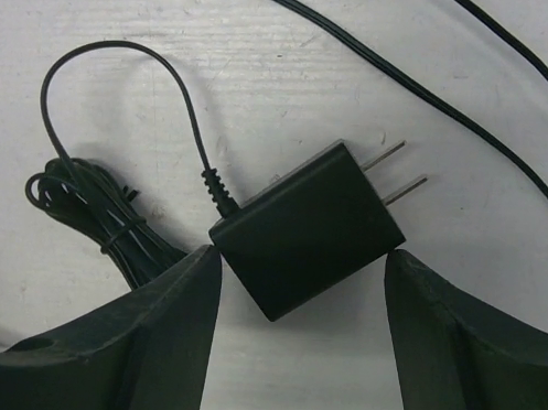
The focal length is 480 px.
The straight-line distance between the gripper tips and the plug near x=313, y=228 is 1.3 cm.
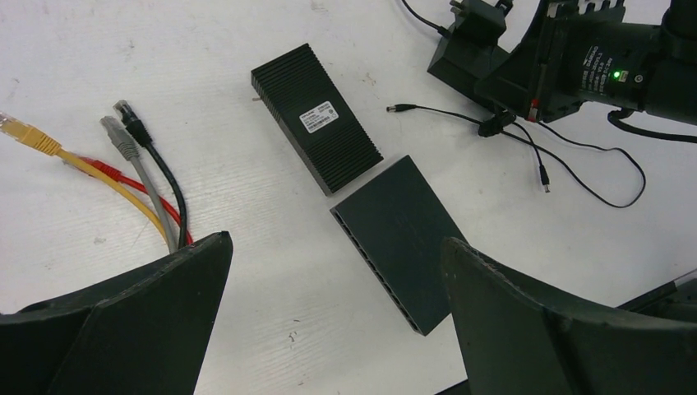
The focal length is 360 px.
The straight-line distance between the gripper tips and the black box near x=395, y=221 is 21.8 cm.
